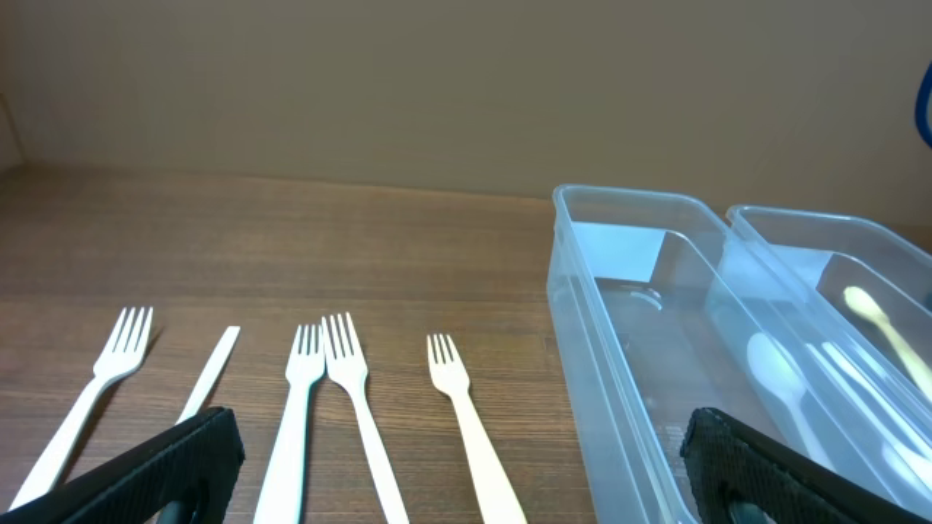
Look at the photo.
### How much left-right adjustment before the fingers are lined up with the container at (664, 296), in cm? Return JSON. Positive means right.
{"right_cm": 18.6}

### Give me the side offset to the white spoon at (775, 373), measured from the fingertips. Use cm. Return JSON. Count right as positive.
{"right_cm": 21.7}

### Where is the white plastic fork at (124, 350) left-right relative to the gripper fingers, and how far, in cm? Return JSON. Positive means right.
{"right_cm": -24.4}

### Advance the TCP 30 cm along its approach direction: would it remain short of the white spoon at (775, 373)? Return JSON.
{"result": false}

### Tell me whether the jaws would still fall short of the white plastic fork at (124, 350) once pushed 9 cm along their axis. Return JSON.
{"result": true}

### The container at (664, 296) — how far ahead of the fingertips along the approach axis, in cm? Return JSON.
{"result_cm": 31.5}

